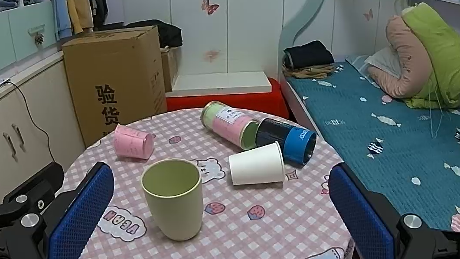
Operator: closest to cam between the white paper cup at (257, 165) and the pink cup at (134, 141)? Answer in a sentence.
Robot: In this photo, of the white paper cup at (257, 165) and the pink cup at (134, 141), the one closer to the camera is the white paper cup.
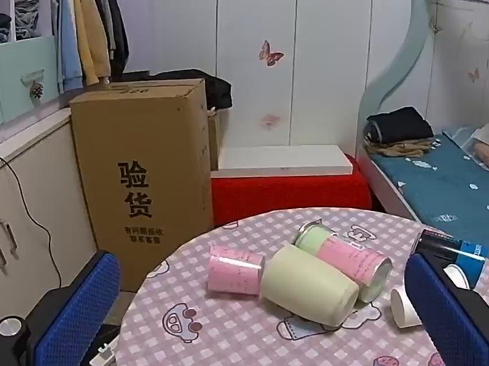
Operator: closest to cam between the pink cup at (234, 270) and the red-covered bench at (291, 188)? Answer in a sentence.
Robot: In this photo, of the pink cup at (234, 270) and the red-covered bench at (291, 188), the one closer to the camera is the pink cup.
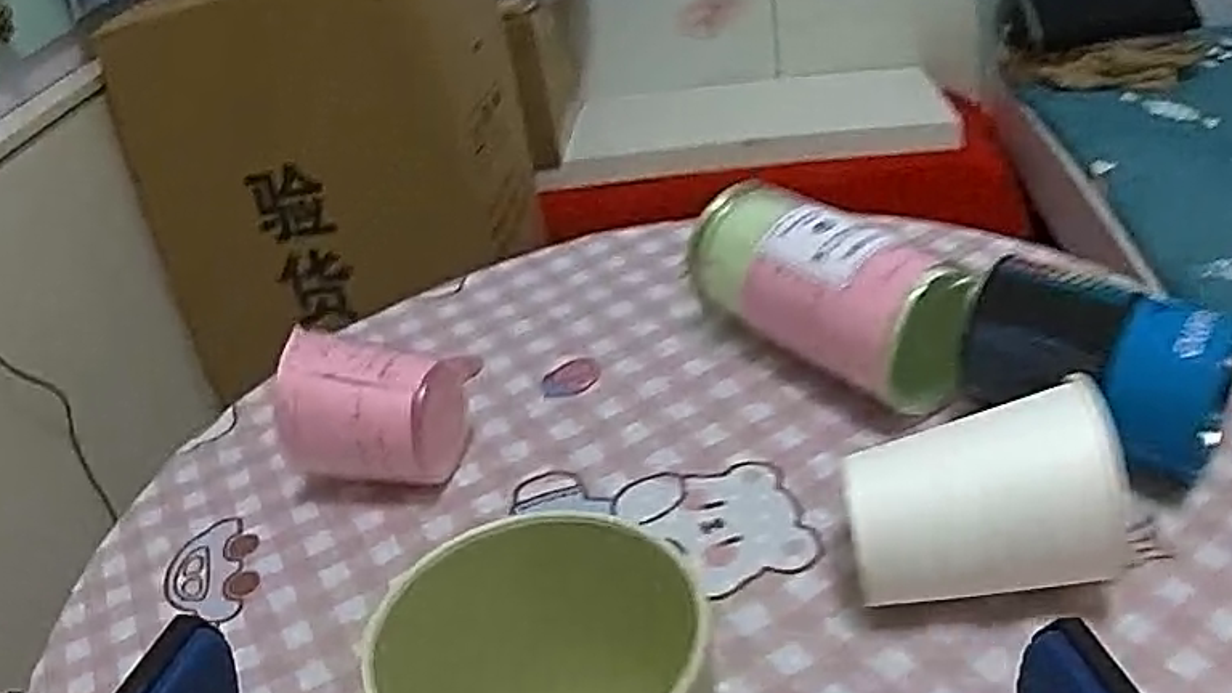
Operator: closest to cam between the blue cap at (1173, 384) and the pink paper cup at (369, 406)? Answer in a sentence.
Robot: In this photo, of the blue cap at (1173, 384) and the pink paper cup at (369, 406), the one closer to the camera is the blue cap.
